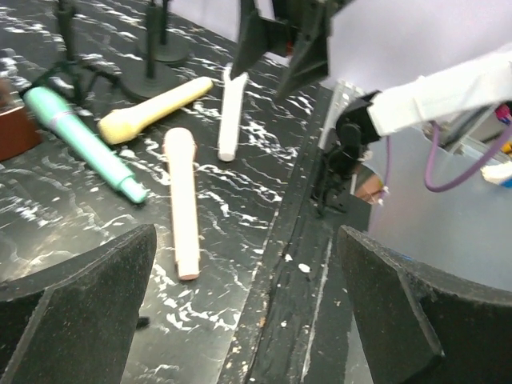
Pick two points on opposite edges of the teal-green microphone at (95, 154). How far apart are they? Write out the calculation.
Actual size ≈ 23.6 cm
Endpoints: (30, 89), (142, 201)
Size in the image = √((142 - 30)² + (201 - 89)²) = 158 px
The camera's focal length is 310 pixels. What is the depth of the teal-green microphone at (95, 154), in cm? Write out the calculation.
Depth = focal length × actual size / size in the image = 310 × 23.6 / 158 = 46.3 cm
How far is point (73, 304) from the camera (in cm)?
8.0
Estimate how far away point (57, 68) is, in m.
0.442
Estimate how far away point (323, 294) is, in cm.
45.5
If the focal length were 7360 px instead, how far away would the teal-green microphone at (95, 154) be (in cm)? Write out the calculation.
Depth = focal length × actual size / size in the image = 7360 × 23.6 / 158 = 1099.3 cm
